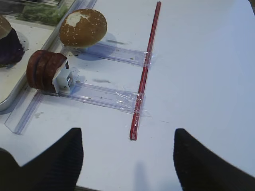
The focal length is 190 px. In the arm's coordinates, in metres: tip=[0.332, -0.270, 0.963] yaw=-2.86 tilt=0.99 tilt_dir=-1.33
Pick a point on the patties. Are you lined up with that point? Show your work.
Patties: at (44, 71)
Where the gripper would land, going straight down: (119, 188)
Error right in the picture ≈ -0.118 m
Error up in the picture ≈ 0.148 m
Picture right, in the arm's axes = (cos(yaw), sin(yaw)) = (cos(-2.86), sin(-2.86)) = (-0.961, -0.278)
Picture up, in the arm's axes = (-sin(yaw), cos(yaw)) = (0.278, -0.961)
Move = error right * picture right + error up * picture up = -0.118 * (-0.961, -0.278) + 0.148 * (0.278, -0.961) = (0.155, -0.109) m
New position = tip + move = (0.332, -0.270) + (0.155, -0.109) = (0.487, -0.379) m
Distance to move = sqrt(0.155^2 + (-0.109)^2) = 0.189 m
Lined up (within 0.02 m)? 0.189 >= 0.02, so no
